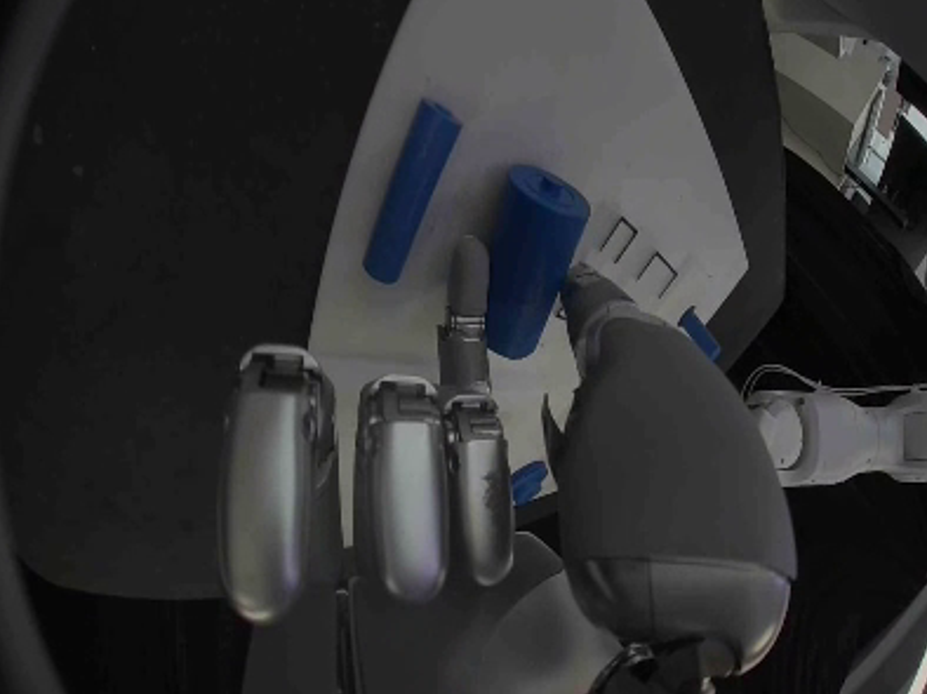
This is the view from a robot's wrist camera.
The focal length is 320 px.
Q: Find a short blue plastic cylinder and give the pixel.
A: 532,259
